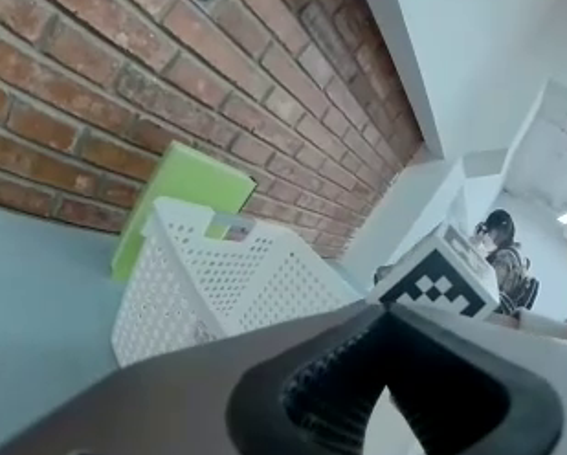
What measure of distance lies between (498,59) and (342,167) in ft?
2.74

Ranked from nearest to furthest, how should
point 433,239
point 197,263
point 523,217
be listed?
point 433,239
point 197,263
point 523,217

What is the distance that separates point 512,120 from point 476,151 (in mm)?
237

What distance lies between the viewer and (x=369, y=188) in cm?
106.9

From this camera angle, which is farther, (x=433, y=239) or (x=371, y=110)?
(x=371, y=110)

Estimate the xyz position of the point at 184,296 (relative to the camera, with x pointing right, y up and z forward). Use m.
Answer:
(-0.085, -0.059, 0.251)

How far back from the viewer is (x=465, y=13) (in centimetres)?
48.0

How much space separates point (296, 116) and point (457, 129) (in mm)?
751

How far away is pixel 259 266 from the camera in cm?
49.9

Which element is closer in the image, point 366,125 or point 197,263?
point 197,263

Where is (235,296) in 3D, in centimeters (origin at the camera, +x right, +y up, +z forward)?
(-8.4, -11.9, 51.1)

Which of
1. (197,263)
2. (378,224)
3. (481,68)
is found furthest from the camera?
(378,224)

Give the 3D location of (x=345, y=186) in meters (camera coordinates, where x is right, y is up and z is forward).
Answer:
(0.210, 0.141, 0.943)

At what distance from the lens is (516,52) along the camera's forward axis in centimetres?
84.0

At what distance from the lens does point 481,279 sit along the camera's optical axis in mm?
151

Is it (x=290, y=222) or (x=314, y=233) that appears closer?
(x=290, y=222)

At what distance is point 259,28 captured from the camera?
1.427 ft

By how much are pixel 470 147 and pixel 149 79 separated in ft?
3.88

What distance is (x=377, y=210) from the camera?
122.0 centimetres

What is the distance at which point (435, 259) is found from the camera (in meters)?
0.16

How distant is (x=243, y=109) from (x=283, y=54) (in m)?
0.14

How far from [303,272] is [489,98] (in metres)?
1.20

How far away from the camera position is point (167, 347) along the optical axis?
269mm
